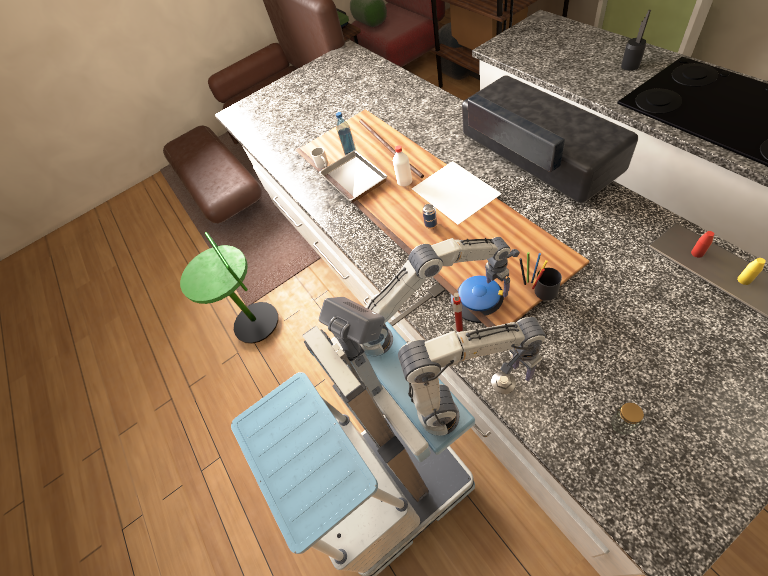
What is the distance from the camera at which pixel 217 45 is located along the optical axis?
4.132 meters

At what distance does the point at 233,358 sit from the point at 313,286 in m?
0.766

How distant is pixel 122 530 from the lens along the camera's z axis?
2498 millimetres

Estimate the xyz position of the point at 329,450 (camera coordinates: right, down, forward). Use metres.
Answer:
(-0.176, 0.524, 1.385)

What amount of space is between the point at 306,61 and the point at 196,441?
10.478ft

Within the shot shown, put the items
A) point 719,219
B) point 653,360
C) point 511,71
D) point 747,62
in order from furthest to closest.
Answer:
point 747,62 → point 511,71 → point 719,219 → point 653,360

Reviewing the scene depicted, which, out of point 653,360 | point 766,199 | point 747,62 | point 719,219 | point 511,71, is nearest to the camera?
point 653,360

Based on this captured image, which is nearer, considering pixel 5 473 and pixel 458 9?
pixel 5 473

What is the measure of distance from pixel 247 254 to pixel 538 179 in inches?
94.37

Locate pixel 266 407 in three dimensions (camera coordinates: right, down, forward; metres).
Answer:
(-0.413, 0.421, 1.512)

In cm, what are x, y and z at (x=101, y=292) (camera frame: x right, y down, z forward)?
(-240.4, 3.8, 365.7)

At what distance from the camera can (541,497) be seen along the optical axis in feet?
6.185

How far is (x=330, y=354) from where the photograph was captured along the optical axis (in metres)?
1.169

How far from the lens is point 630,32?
3.589 m

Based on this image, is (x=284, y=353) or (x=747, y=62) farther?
(x=747, y=62)

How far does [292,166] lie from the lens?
255.7 centimetres

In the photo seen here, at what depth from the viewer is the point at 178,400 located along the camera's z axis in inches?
114.87

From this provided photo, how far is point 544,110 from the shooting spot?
6.817 ft

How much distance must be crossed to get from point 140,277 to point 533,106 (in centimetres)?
331.6

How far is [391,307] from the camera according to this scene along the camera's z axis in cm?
144.5

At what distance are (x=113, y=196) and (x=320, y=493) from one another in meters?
4.335

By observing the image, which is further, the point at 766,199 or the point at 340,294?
the point at 340,294

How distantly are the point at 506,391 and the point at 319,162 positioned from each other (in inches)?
63.33
